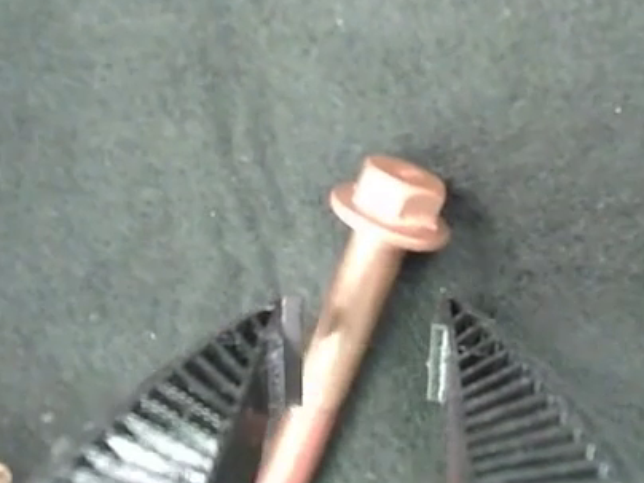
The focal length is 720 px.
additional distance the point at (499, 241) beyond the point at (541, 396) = 37 millimetres.
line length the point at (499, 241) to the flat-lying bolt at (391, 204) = 22 millimetres.
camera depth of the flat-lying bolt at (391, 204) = 130 millimetres.
